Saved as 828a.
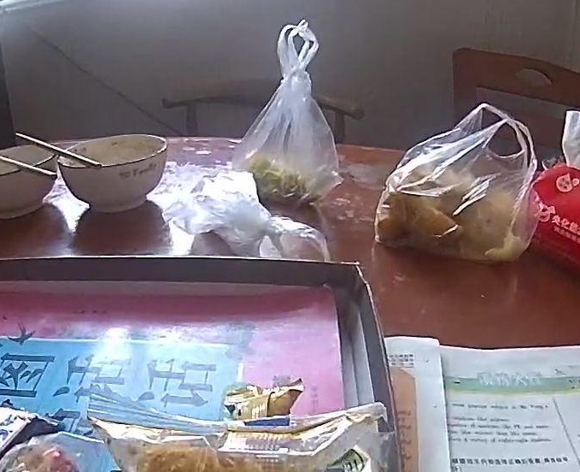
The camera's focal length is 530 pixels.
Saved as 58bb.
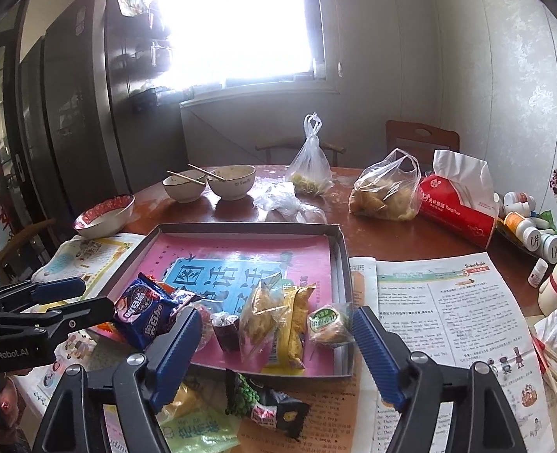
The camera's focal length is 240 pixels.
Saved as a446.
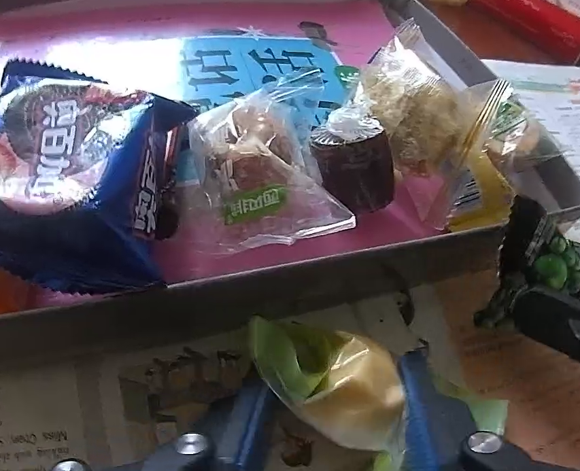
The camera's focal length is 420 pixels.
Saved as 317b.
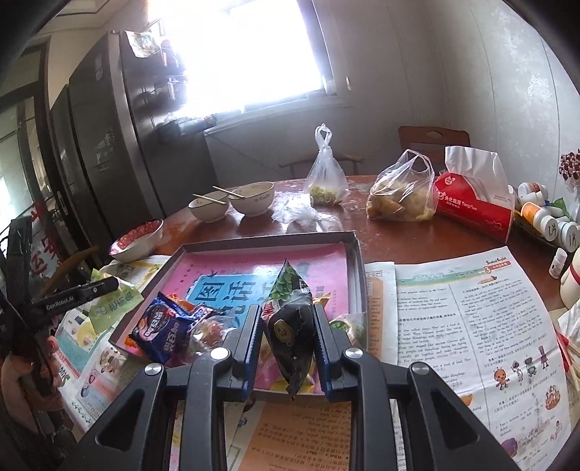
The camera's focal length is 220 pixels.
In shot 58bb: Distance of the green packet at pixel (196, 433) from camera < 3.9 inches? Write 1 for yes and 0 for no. 0
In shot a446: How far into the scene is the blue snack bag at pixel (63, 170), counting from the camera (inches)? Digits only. 3.6
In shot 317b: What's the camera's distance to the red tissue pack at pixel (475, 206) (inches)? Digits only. 11.2
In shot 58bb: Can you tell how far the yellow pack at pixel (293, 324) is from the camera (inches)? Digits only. 8.0
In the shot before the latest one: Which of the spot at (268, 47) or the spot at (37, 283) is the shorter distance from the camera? spot at (37, 283)
